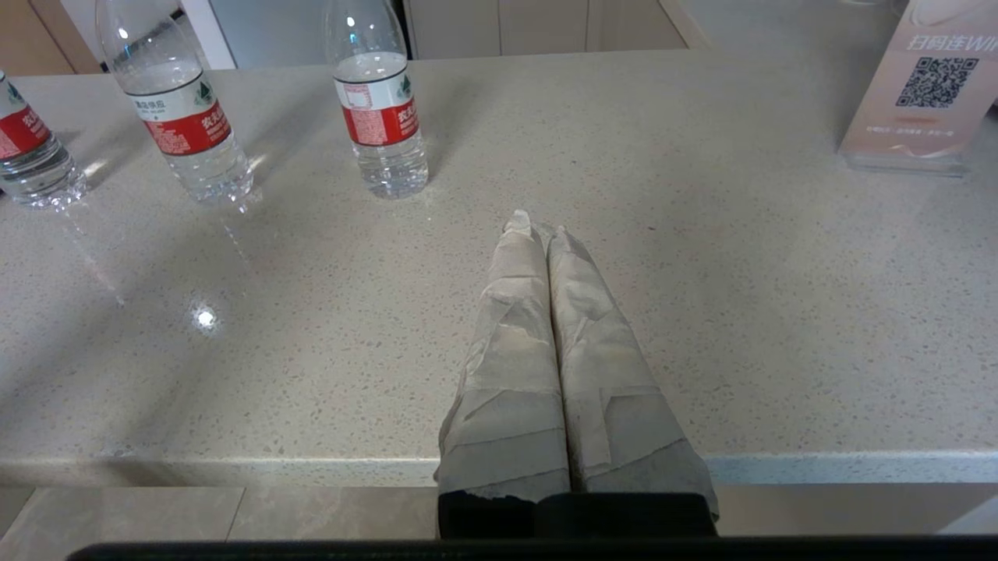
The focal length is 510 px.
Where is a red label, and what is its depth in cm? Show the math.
Location: (196, 133)
Edges: (185, 117), (195, 153)
Span in pixels = √((195 - 185)² + (153 - 117)²) = 37 px
True span ≈ 3.1 cm
Distance from the camera = focal length · true span / span in pixels = 510 · 3.1 / 37 = 42.7 cm
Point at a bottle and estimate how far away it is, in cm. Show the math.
Location: (365, 41)
Edges: (341, 103), (411, 90)
Span in pixels = √((411 - 341)² + (103 - 90)²) = 71 px
True span ≈ 5.9 cm
Distance from the camera = focal length · true span / span in pixels = 510 · 5.9 / 71 = 42.4 cm
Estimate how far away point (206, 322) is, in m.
0.379
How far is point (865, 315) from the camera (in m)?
0.354
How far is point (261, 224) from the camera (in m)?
0.461
